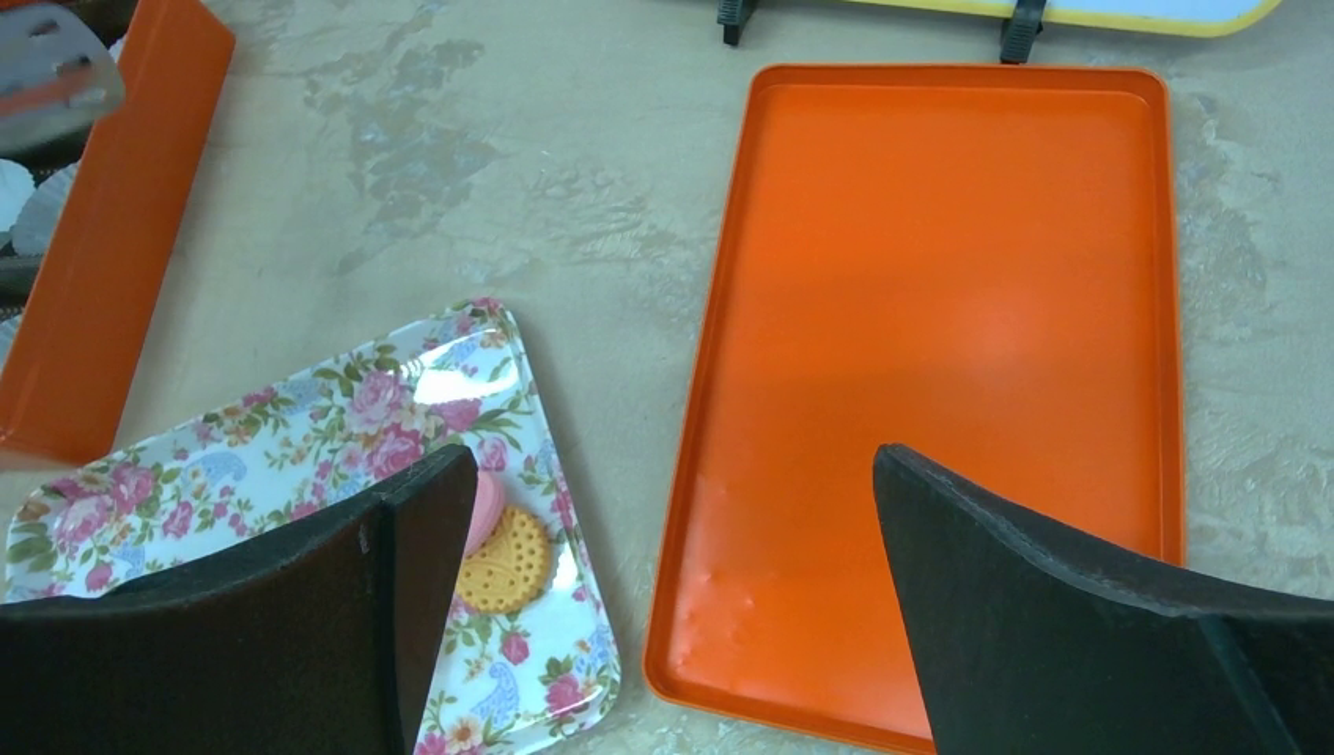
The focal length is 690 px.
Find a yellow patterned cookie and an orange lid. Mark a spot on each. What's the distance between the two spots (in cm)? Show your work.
Yellow patterned cookie: pixel (508, 560), depth ≈ 30.3 cm
Orange lid: pixel (944, 283), depth ≈ 32.2 cm
Difference in the image plane ≈ 23.7 cm
Depth difference = 32.2 − 30.3 = 1.9 cm
Straight-line distance = √(difference in the image plane² + depth difference²) = √(23.7² + 1.9²) = 23.8 cm
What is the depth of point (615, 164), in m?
0.381
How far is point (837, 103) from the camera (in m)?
0.365
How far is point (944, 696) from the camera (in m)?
0.111
